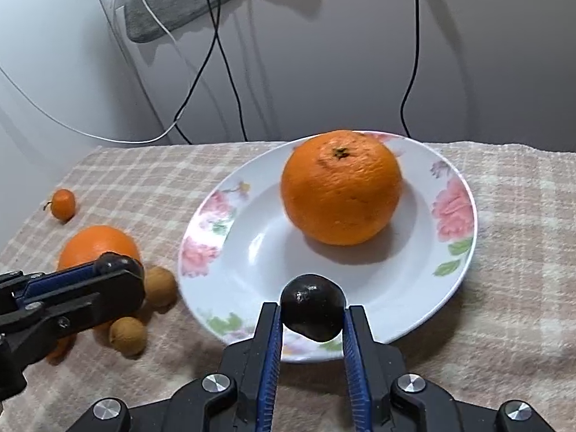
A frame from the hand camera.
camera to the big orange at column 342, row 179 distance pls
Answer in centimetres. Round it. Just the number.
19

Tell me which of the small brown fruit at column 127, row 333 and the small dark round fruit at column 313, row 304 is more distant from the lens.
small brown fruit

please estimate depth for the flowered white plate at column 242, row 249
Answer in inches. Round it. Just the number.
9

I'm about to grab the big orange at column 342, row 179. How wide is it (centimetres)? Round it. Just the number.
7

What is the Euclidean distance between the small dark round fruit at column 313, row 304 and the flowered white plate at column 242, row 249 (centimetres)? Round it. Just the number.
13

